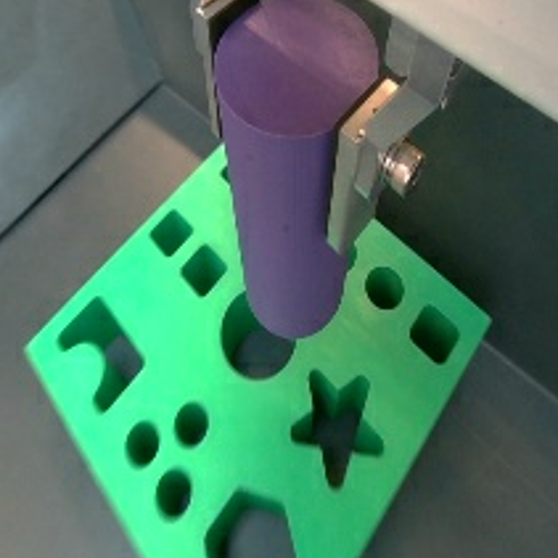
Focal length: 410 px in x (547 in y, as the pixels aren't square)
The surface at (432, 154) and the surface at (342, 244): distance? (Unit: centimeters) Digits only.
18.8

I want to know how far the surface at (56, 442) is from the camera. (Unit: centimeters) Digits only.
31.1

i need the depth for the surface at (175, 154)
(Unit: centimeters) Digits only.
42.5

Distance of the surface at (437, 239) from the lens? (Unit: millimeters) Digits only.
321

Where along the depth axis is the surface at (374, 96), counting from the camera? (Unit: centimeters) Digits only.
11.1

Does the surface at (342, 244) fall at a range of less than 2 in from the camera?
no

